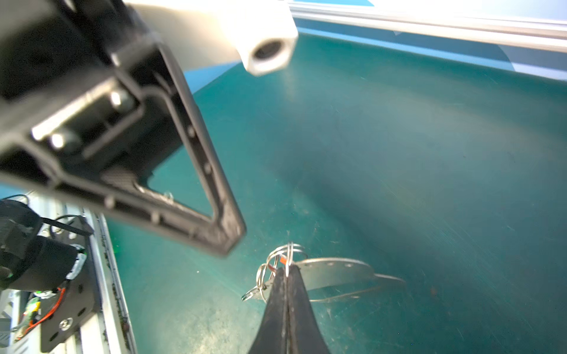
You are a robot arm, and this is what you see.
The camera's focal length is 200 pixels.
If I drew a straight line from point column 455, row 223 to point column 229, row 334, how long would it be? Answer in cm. 30.2
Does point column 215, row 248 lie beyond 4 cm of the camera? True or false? true
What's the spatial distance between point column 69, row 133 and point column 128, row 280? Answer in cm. 33.0
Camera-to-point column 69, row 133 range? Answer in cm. 6.8
